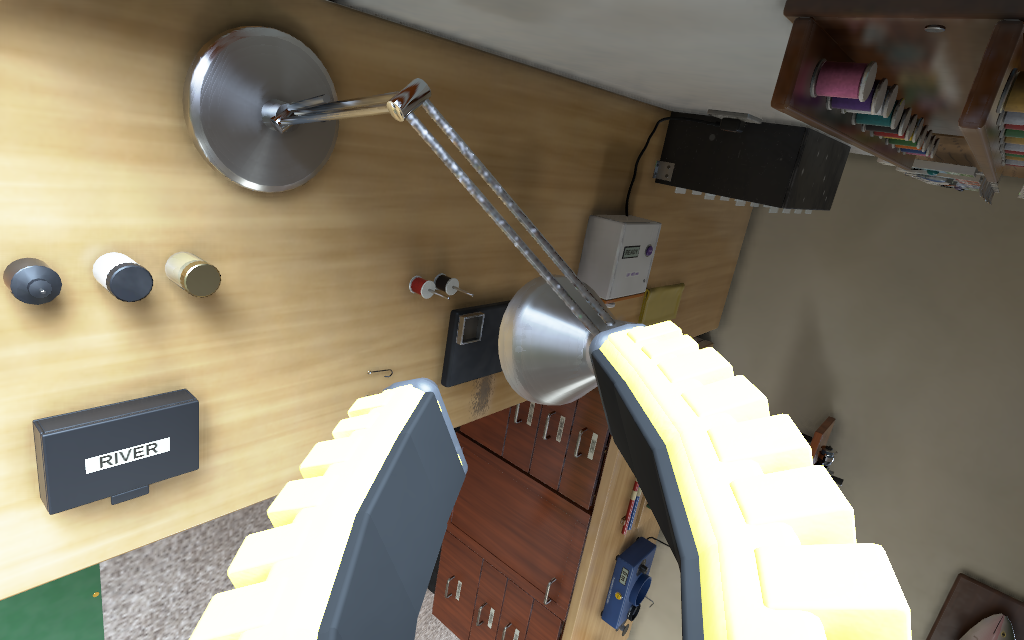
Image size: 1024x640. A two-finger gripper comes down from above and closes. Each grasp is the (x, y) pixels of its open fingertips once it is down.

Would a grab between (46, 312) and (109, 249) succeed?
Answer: No

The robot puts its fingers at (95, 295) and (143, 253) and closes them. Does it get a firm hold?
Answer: Yes

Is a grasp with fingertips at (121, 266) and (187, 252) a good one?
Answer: No

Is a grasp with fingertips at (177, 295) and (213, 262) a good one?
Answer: Yes

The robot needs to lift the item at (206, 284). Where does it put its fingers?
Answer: [[171, 294], [207, 251]]

